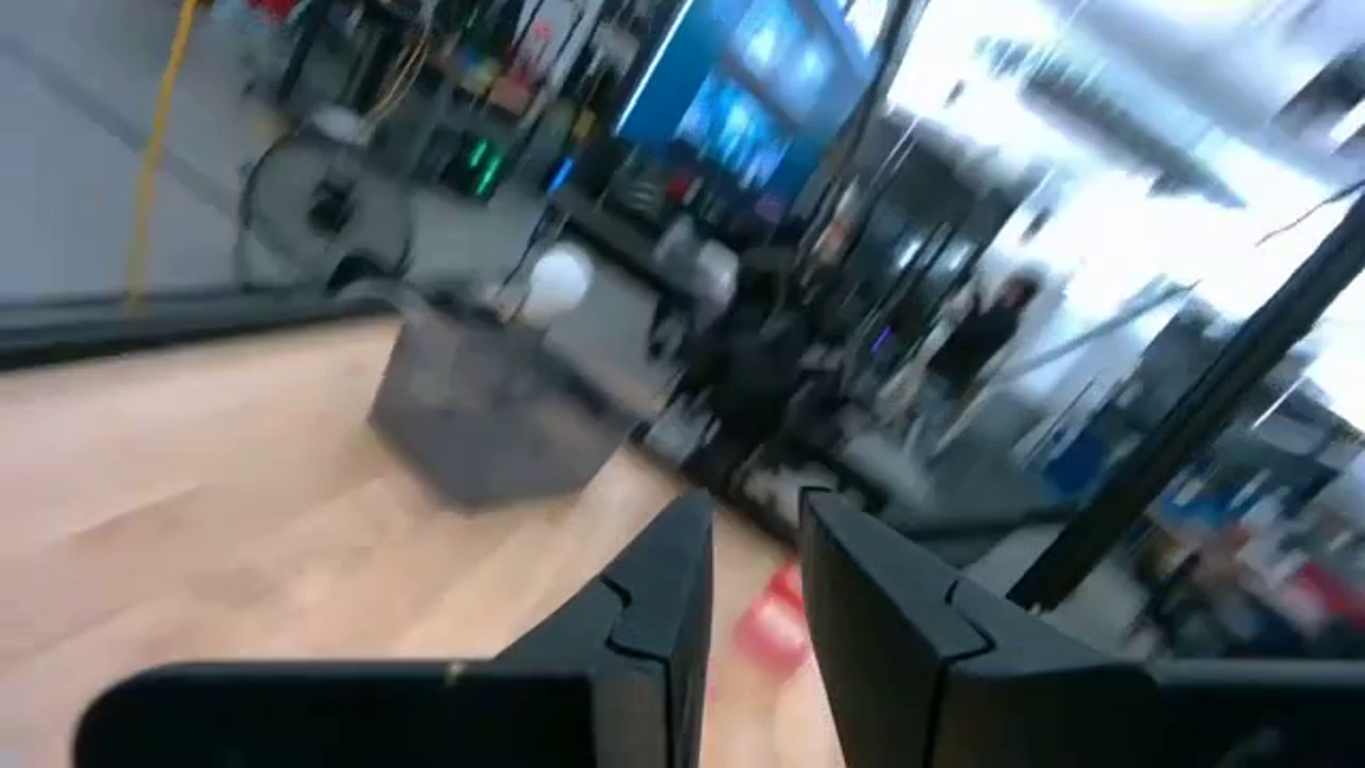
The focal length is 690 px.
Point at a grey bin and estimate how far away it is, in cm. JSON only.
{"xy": [504, 440], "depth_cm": 46.5}
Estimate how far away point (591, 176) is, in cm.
113.3
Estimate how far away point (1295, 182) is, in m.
3.566
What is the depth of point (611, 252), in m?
1.098
